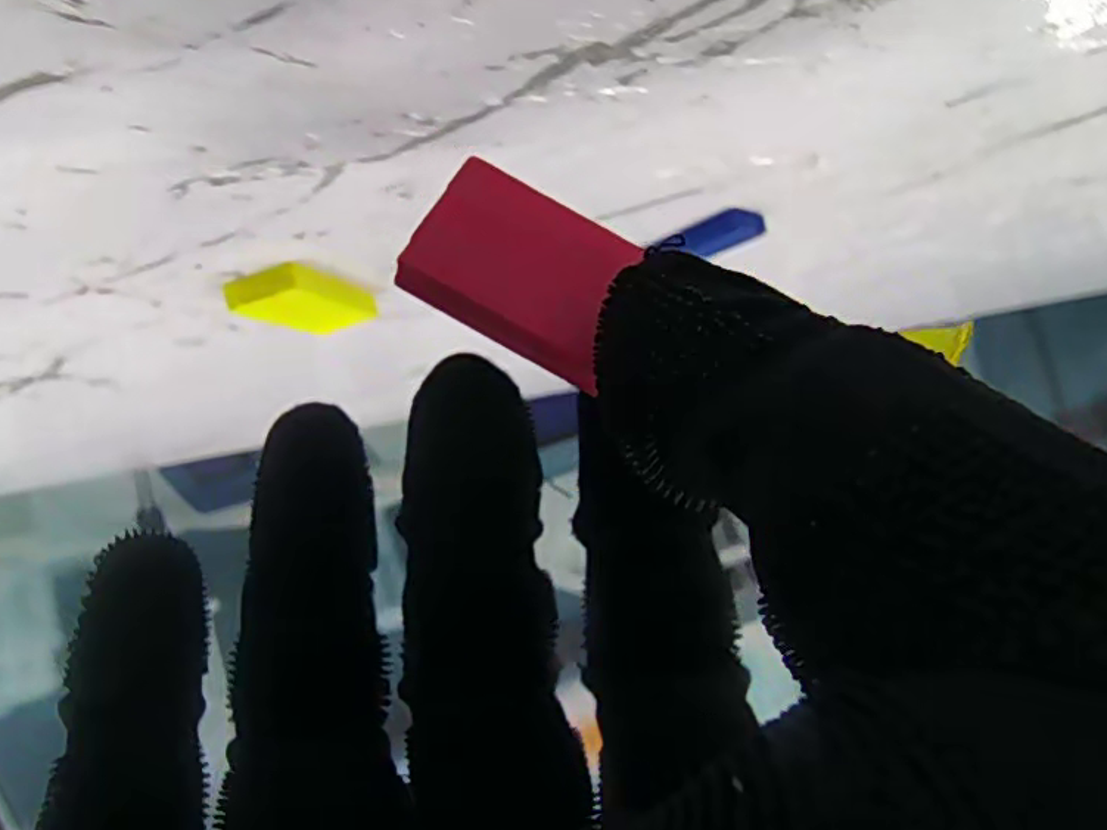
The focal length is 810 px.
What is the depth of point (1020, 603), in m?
0.054
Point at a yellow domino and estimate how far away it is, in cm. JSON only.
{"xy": [297, 298], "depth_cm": 18.5}
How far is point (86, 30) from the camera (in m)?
0.090
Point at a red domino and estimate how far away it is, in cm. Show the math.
Pixel: (513, 264)
Opposite edges: (490, 336), (562, 207)
Size in pixels = √((562 - 490)² + (336 - 207)²) = 148 px
Actual size ≈ 2.1 cm
Depth = focal length × actual size / size in pixels = 810 × 2.1 / 148 = 11.5 cm
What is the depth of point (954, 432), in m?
0.063
